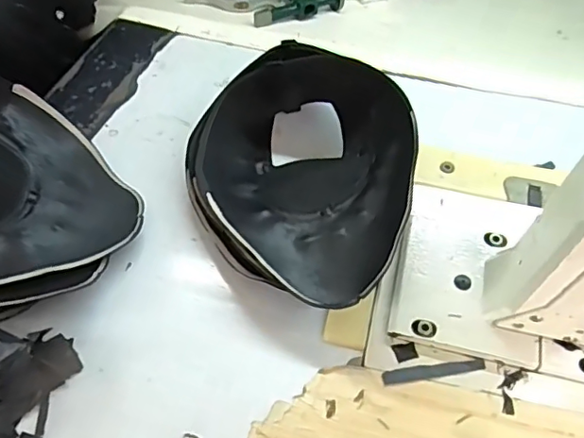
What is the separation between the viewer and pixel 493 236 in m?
0.41

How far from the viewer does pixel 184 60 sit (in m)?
0.60

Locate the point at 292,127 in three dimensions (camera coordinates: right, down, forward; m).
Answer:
(0.000, -0.089, 0.535)

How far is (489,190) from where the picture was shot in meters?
0.45

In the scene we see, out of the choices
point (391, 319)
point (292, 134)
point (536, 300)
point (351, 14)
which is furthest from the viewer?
point (351, 14)

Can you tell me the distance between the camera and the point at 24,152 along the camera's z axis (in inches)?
16.73

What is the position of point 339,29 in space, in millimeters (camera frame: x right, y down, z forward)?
(71, -283, 816)

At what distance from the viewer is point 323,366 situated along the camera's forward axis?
37.2 centimetres

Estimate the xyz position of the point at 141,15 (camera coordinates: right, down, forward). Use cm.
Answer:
(-18.1, -24.5, 65.5)

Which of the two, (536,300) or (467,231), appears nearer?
(536,300)

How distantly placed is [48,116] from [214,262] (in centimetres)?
18.4

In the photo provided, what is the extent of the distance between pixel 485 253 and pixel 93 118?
37.7 cm

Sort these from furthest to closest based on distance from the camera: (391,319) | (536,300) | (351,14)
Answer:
1. (351,14)
2. (391,319)
3. (536,300)

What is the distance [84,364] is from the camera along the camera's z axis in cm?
36.4

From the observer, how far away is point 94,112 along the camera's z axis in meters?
0.53

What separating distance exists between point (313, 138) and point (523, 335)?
0.26m

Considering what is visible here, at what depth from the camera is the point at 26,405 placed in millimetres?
342

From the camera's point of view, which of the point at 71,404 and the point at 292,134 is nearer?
the point at 71,404

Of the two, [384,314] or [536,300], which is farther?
[384,314]

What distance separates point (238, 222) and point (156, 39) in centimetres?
31.9

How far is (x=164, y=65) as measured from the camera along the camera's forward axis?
0.59 m

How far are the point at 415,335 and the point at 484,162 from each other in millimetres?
179

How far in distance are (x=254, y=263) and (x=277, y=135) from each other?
0.589ft
